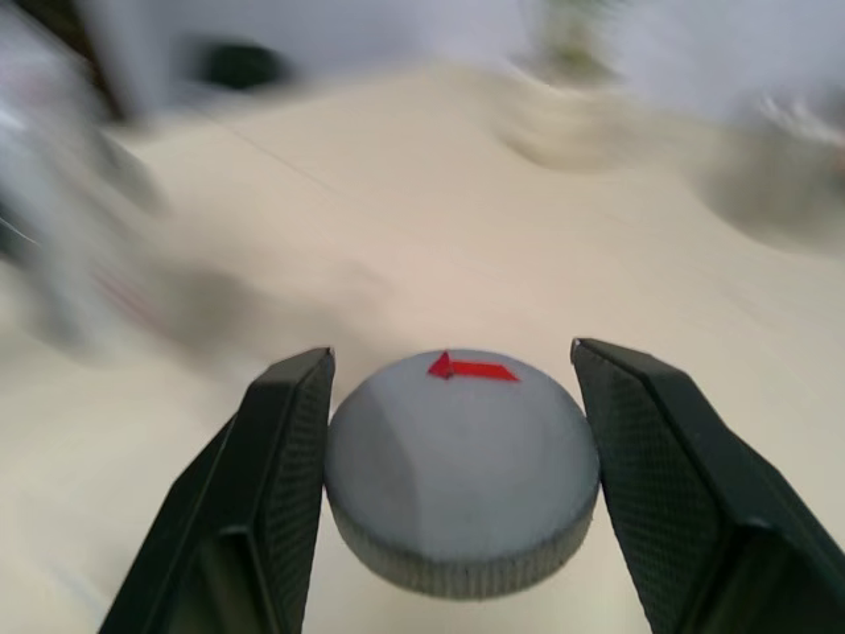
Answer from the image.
Any idea how wide the round ribbed grey lid is? -> 0.043 meters
what depth is the round ribbed grey lid at -> 0.078 meters
